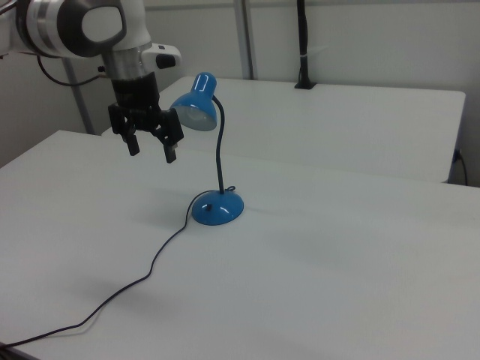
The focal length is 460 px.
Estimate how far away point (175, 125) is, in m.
0.81
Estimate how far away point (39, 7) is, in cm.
64.8
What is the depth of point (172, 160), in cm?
84.1
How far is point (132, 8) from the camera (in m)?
0.71
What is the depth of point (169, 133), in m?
0.80
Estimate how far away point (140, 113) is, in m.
0.81
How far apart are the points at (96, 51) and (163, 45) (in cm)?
15.4
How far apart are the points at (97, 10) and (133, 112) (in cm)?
21.3
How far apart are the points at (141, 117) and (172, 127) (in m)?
0.06
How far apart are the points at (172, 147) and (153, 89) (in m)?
0.11
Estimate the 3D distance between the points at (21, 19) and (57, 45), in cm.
7.6
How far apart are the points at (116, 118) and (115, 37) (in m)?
0.20
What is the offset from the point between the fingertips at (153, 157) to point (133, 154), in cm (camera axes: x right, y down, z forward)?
-4.1, -0.8, 1.5
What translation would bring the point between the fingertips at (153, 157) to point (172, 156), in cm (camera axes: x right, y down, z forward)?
4.2, -0.1, -3.9
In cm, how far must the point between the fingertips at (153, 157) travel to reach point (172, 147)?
6.1
